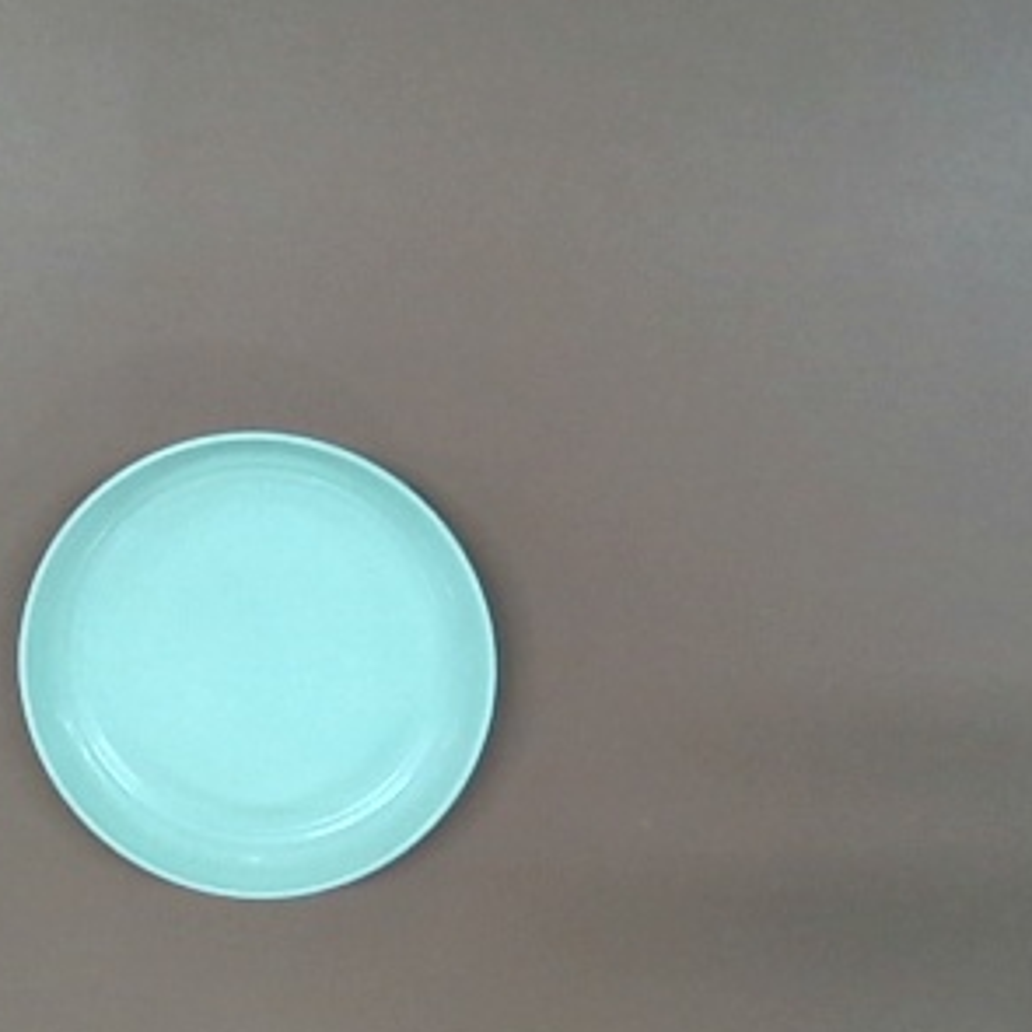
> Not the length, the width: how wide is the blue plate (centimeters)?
19.8
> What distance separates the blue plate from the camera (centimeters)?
58.2
